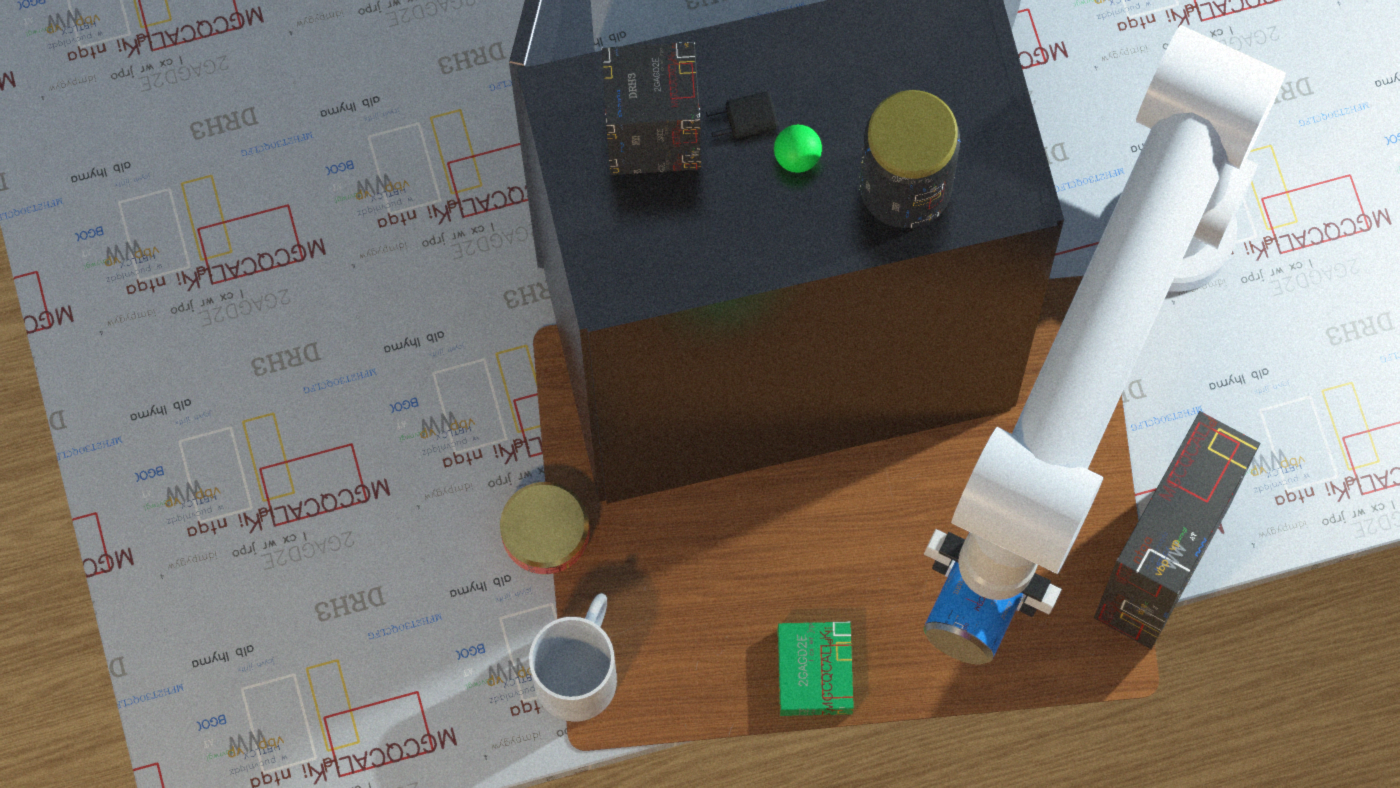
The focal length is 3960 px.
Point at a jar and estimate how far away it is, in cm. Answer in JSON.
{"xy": [909, 159], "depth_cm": 318.5}
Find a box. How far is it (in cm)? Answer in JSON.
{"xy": [815, 668], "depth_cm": 374.7}
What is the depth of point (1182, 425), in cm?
384.6
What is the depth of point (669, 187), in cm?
332.2
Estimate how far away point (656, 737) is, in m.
3.758
